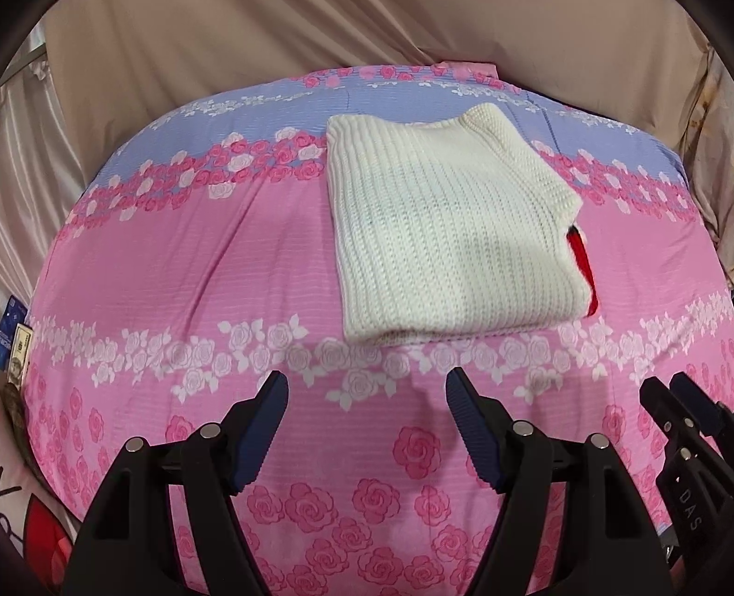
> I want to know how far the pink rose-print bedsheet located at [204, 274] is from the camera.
24.3 cm
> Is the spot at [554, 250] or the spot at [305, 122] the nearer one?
the spot at [554, 250]
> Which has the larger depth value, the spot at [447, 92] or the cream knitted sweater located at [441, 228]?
the spot at [447, 92]
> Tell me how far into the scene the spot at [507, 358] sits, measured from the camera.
20.2 cm
